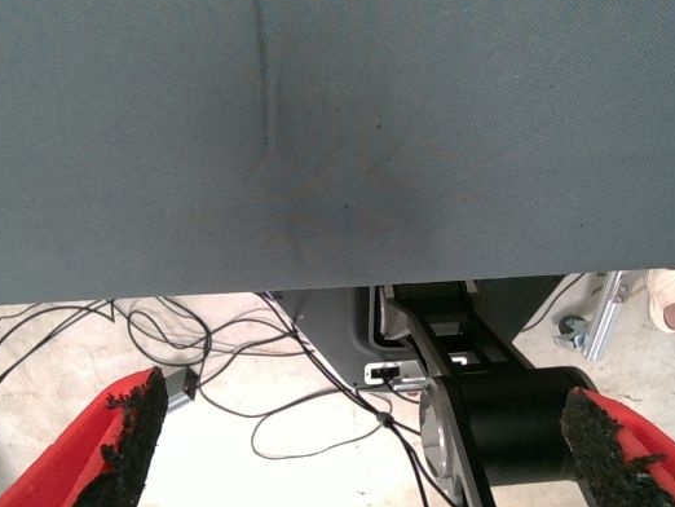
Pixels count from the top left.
<question>Tell me the distance from the camera to the counter at (312, 115).
(A) 289 mm
(B) 147 mm
(C) 104 mm
(D) 206 mm</question>
<answer>D</answer>
<question>Tell me the distance from the camera to point (458, 348).
(A) 367 mm
(B) 798 mm</question>
<answer>B</answer>
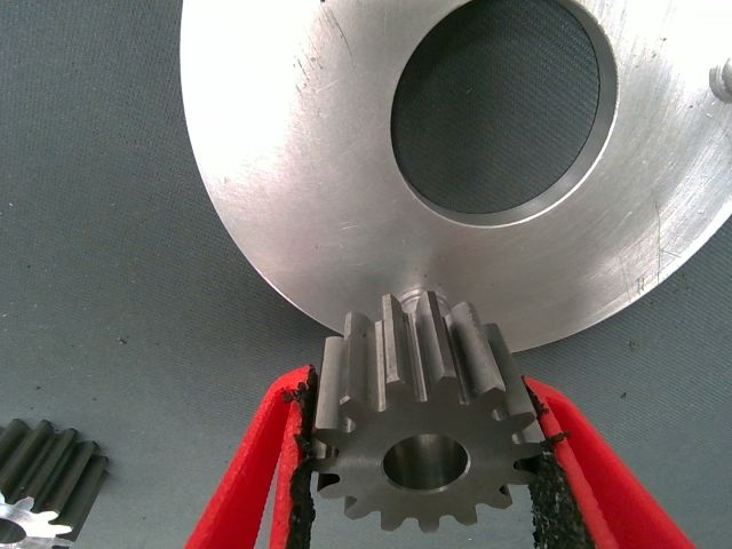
<question>Tell me the distance from the camera to point (64, 510).
(A) 291 mm
(B) 31 mm
(C) 138 mm
(D) 66 mm</question>
<answer>C</answer>
<question>Tell me the distance from the camera to the disc at (297, 172).
(A) 98 mm
(B) 45 mm</question>
<answer>A</answer>
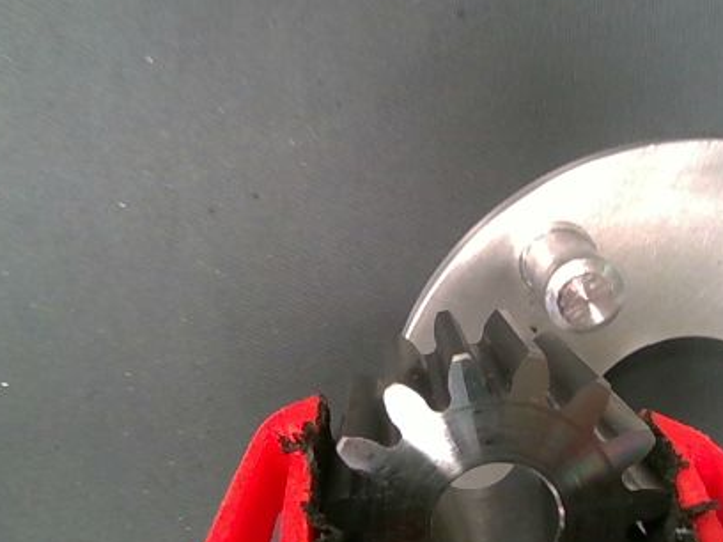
<question>Tell me the distance from the camera to the gear at (491, 511).
(A) 84 mm
(B) 23 mm
(C) 44 mm
(D) 159 mm</question>
<answer>A</answer>
<question>Tell me the distance from the camera to point (397, 234).
(A) 321 mm
(B) 1494 mm
(C) 149 mm
(D) 693 mm</question>
<answer>C</answer>
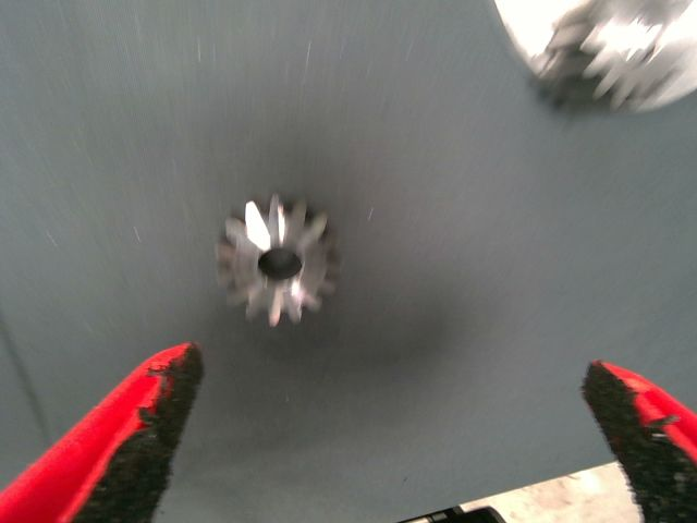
<question>Tell me the distance from the camera to the shiny disc at (523, 28).
(A) 157 mm
(B) 387 mm
(C) 246 mm</question>
<answer>A</answer>
<question>Tell me the distance from the camera to the loose planetary gear at (279, 262).
(A) 210 mm
(B) 102 mm
(C) 146 mm
(D) 301 mm</question>
<answer>C</answer>
